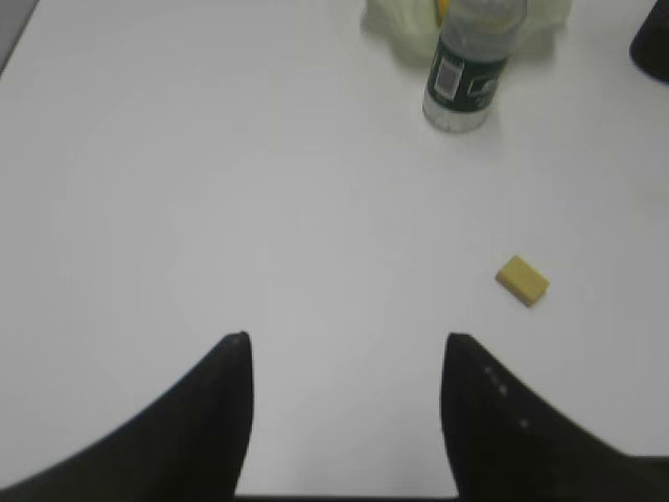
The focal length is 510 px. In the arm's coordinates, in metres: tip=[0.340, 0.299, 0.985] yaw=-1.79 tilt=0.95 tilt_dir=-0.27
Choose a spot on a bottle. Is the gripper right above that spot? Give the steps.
Bottle: pixel (479, 28)
Spot straight below the gripper: (314, 498)
Offset right in the image ≈ 0.105 m
Offset up in the image ≈ 0.292 m
Image right, in the arm's axes = (cos(yaw), sin(yaw)) = (cos(-1.79), sin(-1.79)) = (-0.217, -0.976)
Image up, in the arm's axes = (-sin(yaw), cos(yaw)) = (0.976, -0.217)
Move = offset right * image right + offset up * image up = 0.105 * (-0.217, -0.976) + 0.292 * (0.976, -0.217) = (0.262, -0.166) m
New position = tip + move = (0.340, 0.299) + (0.262, -0.166) = (0.602, 0.133) m
Distance to move = sqrt(0.262^2 + (-0.166)^2) = 0.310 m
Lined up (within 0.02 m)? 0.310 >= 0.02, so no
